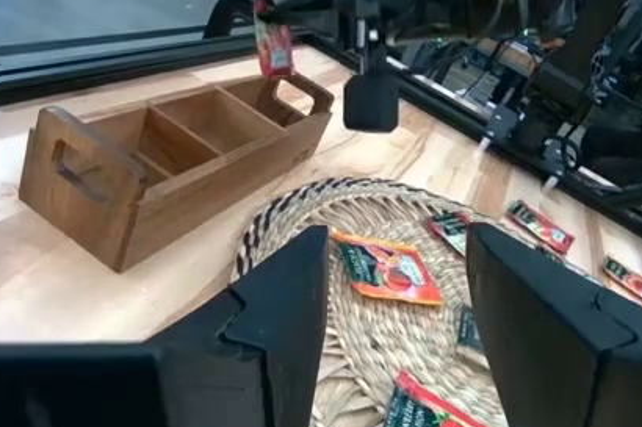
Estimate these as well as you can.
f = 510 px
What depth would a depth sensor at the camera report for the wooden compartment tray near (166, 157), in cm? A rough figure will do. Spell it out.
Thirty-five centimetres.
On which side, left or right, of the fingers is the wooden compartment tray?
Left.
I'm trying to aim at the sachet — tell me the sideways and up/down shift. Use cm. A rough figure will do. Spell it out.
Left by eight centimetres / up by one centimetre.
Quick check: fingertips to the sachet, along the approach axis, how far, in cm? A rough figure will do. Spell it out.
Thirty-two centimetres.
